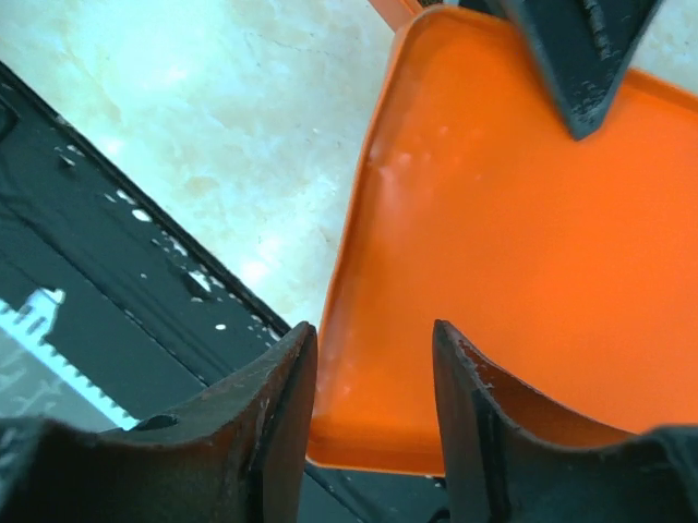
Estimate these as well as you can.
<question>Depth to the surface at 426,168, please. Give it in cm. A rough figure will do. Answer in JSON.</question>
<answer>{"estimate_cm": 20}</answer>
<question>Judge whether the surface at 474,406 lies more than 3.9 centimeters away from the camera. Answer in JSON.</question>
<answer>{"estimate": true}</answer>
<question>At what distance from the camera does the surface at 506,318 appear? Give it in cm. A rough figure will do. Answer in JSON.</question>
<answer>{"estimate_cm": 22}</answer>
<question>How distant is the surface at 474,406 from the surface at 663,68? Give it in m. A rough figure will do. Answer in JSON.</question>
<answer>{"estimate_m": 0.36}</answer>
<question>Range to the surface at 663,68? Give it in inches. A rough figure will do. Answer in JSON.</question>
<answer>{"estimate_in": 13}</answer>
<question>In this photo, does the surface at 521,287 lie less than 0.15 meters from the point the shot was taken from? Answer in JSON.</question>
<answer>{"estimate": false}</answer>
